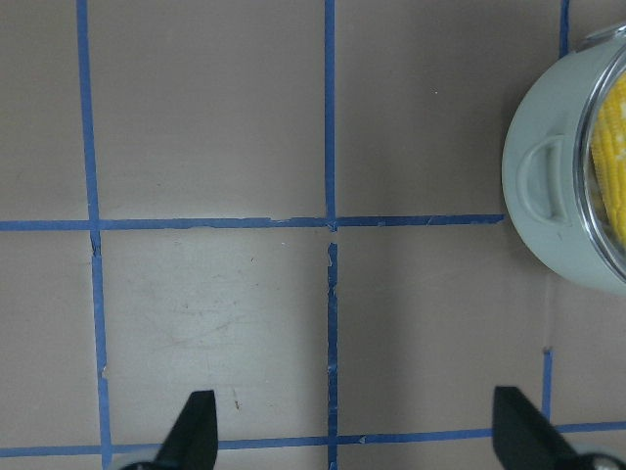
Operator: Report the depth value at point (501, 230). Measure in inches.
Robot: 19.2
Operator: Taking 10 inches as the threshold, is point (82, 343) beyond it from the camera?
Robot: Yes
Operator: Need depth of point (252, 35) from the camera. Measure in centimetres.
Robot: 45.2
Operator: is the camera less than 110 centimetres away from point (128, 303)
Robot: Yes
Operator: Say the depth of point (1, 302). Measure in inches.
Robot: 18.2
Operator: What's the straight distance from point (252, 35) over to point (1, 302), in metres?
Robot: 0.371
